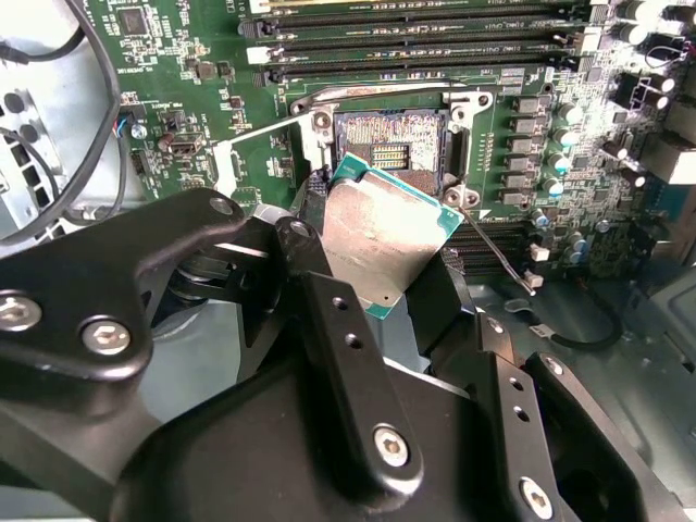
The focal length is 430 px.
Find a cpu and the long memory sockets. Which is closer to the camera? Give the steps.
Cpu: pixel (386, 246), depth ≈ 14.5 cm
Long memory sockets: pixel (434, 16), depth ≈ 19.6 cm
Compare the depths: 14.5 < 19.6
Closer to the camera: cpu
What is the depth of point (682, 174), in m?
0.210
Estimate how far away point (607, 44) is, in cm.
20.4
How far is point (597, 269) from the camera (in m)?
0.277
